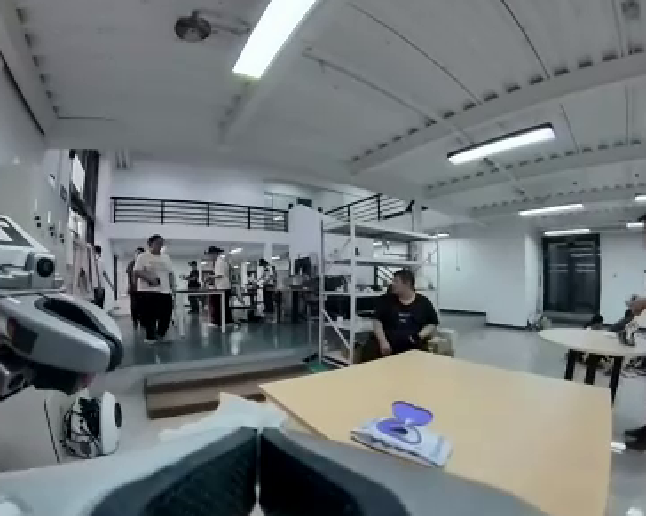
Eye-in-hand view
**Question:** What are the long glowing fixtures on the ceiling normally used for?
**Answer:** They are used to light up the room.

**Question:** What distance is the spot at (171,144) from the camera at?
**Answer:** 2.62m

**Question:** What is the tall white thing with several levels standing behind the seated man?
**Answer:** It is a shelving rack.

**Question:** depth check: the spot at (327,59) beyond the spot at (423,128)? (yes/no)
**Answer:** no

**Question:** The spot at (181,66) or the spot at (45,357), farther from camera?
**Answer:** the spot at (181,66)

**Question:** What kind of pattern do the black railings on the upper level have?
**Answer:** They have a pattern of parallel horizontal bars crossed by upright posts.

**Question:** Which lies at the greater depth: the pack seen at (405,438) or the spot at (54,378)?
**Answer:** the pack seen at (405,438)

